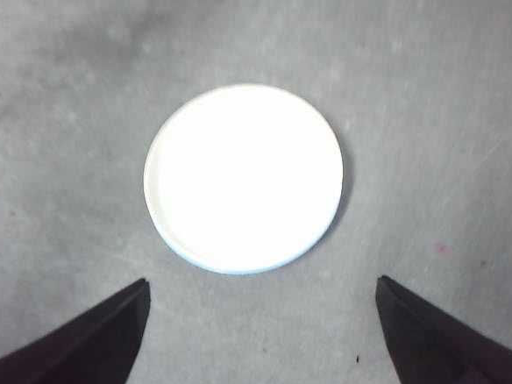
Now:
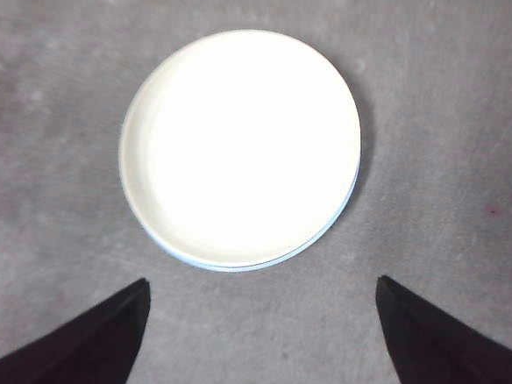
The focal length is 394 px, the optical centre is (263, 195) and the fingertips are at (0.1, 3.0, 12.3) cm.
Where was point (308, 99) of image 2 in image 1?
[302, 144]
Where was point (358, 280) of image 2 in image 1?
[330, 292]
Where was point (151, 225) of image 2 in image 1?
[163, 229]
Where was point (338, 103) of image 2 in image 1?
[327, 150]
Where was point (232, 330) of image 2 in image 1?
[221, 325]
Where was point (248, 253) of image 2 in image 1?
[241, 262]
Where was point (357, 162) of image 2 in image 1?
[338, 197]
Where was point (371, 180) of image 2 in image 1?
[347, 215]
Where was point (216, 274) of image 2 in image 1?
[212, 277]
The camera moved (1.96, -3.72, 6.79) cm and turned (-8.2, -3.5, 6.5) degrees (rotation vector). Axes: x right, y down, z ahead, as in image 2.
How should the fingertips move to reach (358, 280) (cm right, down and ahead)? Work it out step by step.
Same point in image 1: (330, 292)
Lens distortion: small
Without the rotation = (330, 292) rotated by (8.2, 3.5, -6.5) degrees = (361, 225)
Parallax in y = 225 - 280 = -55 px
Pixels from centre = 225 - 195 = 30 px
Depth = (focal length * move down - pixels from centre * move ahead) / parallax = (394 * (-3.72) - 30 * 6.79) / (-55) = (-1465.68 - 203.7) / (-55) = -1669.38 / (-55) = 30.4 cm
Right of the camera = (x - centre x) * depth / focal length = (358 - 263) * 30.4 / 394 = 7.3 cm
Down from the camera = (y - centre y) * depth / focal length = (280 - 195) * 30.4 / 394 = 6.6 cm
From the fingertips = (right, down, depth) - fingertips = (7.3, 6.6, 30.4) - (0.1, 3.0, 12.3) = (7.2, 3.6, 18.1) cm
If I closed now, would that point be between the fingertips? no
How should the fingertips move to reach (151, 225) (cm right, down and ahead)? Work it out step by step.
Same point in image 1: (163, 229)
Lens distortion: small
Without the rotation = (163, 229) rotated by (8.2, 3.5, -6.5) degrees = (190, 182)
Parallax in y = 182 - 225 = -43 px
Pixels from centre = 182 - 195 = -13 px
Depth = (focal length * move down - pixels from centre * move ahead) / parallax = (394 * (-3.72) - (-13) * 6.79) / (-43) = (-1465.68 - (-88.27)) / (-43) = -1377.41 / (-43) = 32.0 cm
Right of the camera = (x - centre x) * depth / focal length = (151 - 263) * 32.0 / 394 = -9.1 cm
Down from the camera = (y - centre y) * depth / focal length = (225 - 195) * 32.0 / 394 = 2.4 cm
From the fingertips = (right, down, depth) - fingertips = (-9.1, 2.4, 32.0) - (0.1, 3.0, 12.3) = (-9.2, -0.6, 19.7) cm
If I closed now, would that point be between the fingertips? no
